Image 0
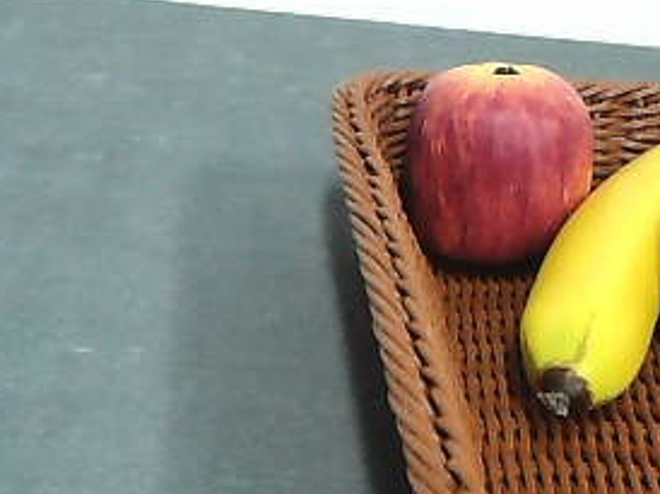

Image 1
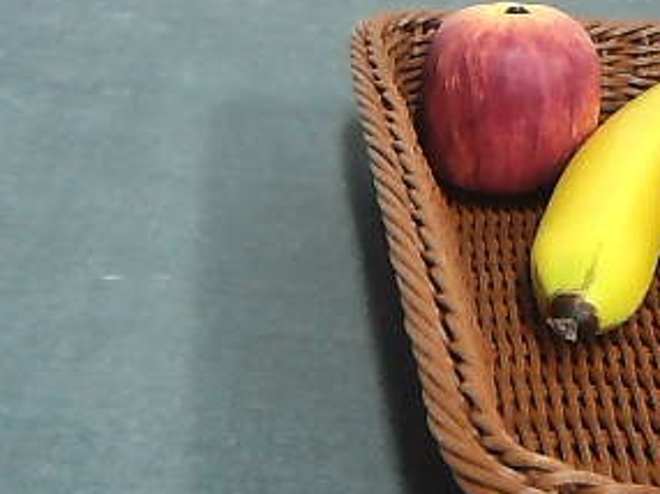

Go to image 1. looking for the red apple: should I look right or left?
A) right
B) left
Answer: A
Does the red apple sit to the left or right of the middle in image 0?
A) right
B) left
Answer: A
